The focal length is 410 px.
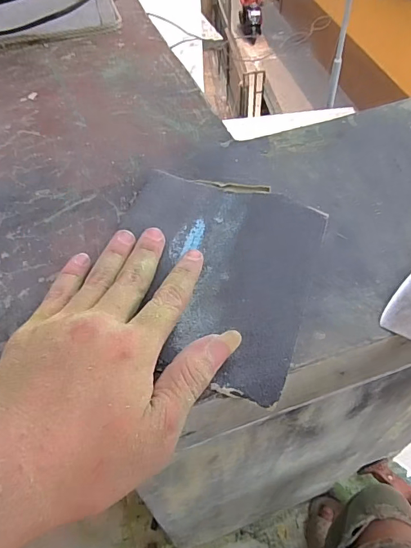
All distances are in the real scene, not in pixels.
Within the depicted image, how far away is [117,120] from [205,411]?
0.874 ft

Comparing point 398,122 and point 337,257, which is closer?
point 337,257

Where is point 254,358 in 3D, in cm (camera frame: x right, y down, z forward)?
(2.6, 4.5, 21.7)

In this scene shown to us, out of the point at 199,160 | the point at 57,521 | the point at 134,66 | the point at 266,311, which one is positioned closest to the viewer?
the point at 57,521

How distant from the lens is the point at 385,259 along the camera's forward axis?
259 millimetres

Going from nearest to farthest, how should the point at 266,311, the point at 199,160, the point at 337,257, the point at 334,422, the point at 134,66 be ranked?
the point at 266,311
the point at 337,257
the point at 199,160
the point at 134,66
the point at 334,422

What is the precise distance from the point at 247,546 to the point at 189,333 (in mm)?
952

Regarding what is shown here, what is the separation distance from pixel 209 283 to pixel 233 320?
30 millimetres

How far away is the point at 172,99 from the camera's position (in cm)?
38.8

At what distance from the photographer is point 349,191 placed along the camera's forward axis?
0.299 m

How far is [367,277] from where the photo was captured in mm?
251

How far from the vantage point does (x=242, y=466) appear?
21.12 inches

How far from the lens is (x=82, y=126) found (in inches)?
14.20

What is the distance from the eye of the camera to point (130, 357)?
18.5cm

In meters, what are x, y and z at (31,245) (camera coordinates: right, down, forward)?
(-0.116, -0.019, 0.272)

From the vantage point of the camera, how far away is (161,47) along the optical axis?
1.519 ft

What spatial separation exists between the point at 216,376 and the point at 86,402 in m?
0.069

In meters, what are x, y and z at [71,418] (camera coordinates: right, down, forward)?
(-0.053, 0.058, 0.162)

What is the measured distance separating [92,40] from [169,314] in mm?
408

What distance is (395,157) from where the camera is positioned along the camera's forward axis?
1.055ft

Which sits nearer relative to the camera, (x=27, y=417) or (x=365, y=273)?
(x=27, y=417)
